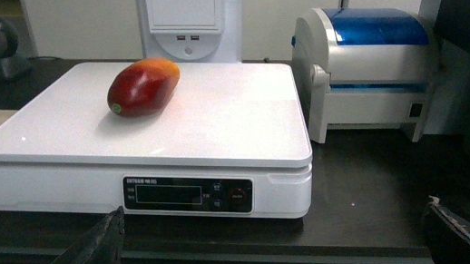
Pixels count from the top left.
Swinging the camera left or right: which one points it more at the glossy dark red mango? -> Left.
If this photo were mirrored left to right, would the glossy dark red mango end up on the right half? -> Yes.
